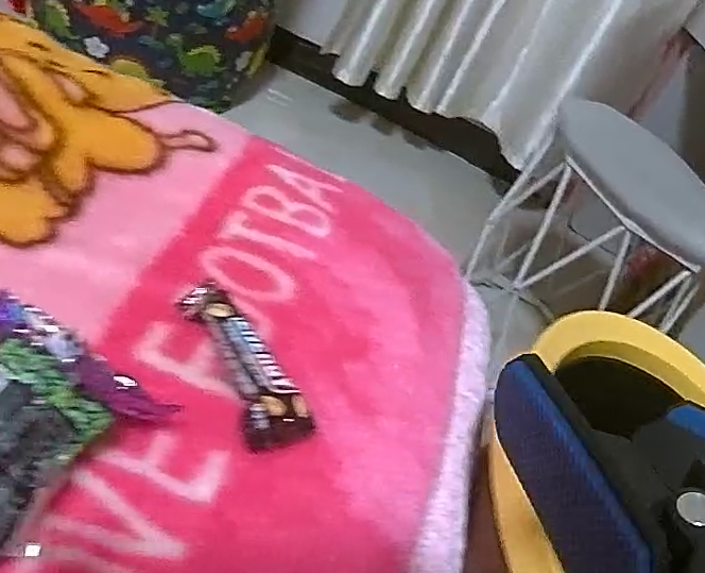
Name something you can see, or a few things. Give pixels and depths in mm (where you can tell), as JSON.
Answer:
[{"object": "brown candy bar wrapper", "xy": [253, 369], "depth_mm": 265}, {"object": "white wire stool", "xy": [646, 185]}]

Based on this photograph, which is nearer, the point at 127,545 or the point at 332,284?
the point at 127,545

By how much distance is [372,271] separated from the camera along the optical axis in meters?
0.364

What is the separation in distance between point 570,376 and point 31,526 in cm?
29.9

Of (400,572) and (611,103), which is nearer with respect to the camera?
(400,572)

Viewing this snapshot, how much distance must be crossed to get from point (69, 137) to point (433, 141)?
1383 millimetres

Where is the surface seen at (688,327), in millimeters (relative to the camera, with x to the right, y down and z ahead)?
(543, 81, 954)

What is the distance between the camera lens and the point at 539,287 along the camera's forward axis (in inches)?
52.81

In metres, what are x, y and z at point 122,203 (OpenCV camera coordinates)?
(-0.115, -0.041, 0.311)

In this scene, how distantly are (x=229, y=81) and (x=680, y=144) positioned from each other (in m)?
1.079

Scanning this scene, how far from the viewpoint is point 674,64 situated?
1.318m

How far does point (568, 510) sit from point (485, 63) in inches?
56.40

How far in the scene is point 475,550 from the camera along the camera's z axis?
0.955ft

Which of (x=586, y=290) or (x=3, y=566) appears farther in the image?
(x=586, y=290)

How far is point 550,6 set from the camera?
4.240ft

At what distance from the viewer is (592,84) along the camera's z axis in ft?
4.328

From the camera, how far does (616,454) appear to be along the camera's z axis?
92 mm

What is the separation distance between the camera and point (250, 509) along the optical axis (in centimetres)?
23.7
